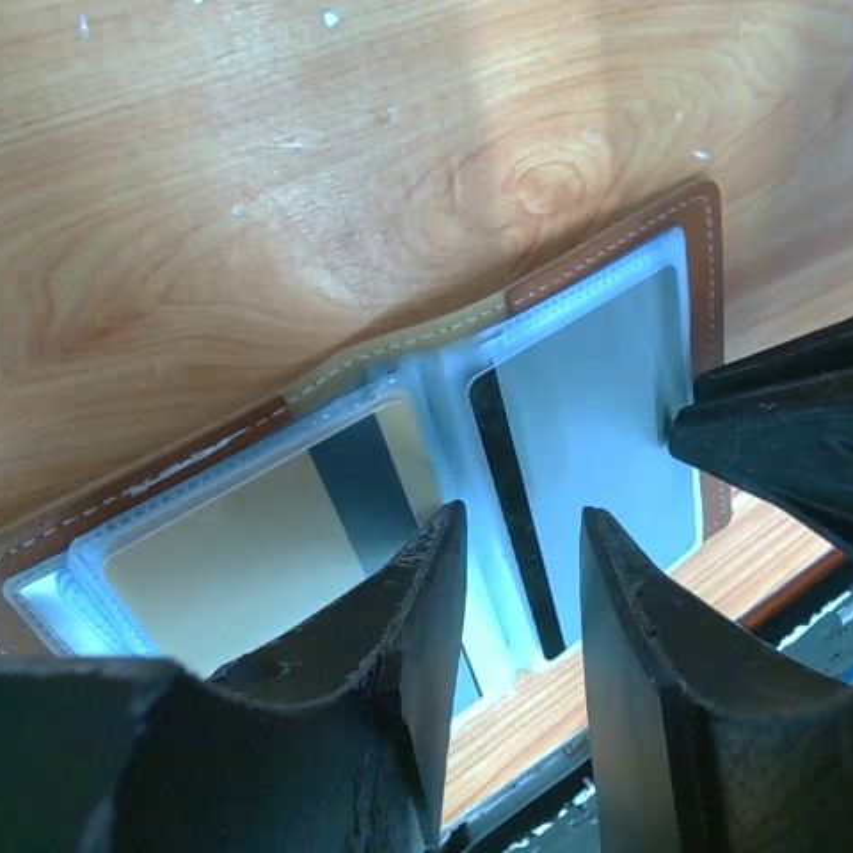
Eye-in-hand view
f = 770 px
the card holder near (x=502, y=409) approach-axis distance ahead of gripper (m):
0.02
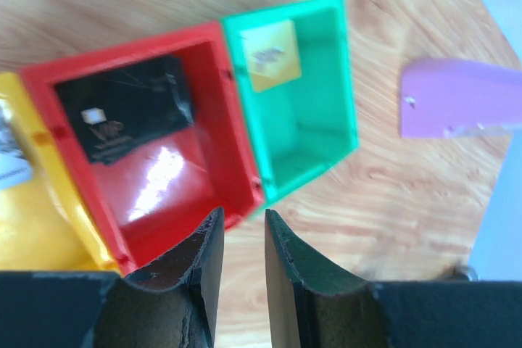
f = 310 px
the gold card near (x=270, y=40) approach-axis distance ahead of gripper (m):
0.19
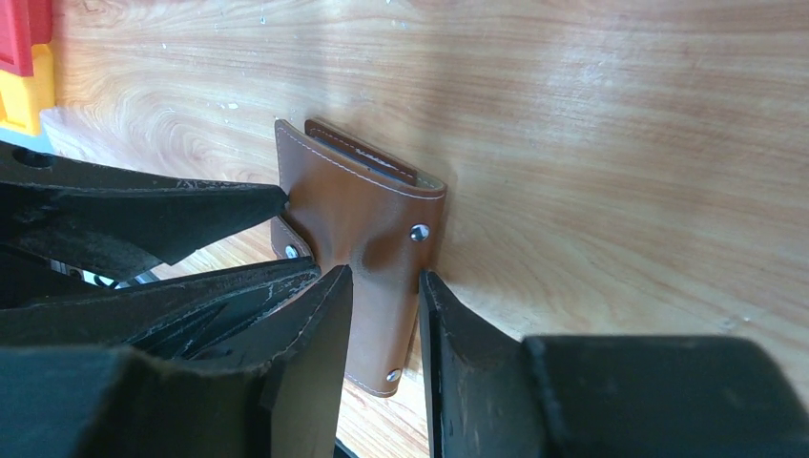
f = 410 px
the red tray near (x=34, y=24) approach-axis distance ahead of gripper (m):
0.26
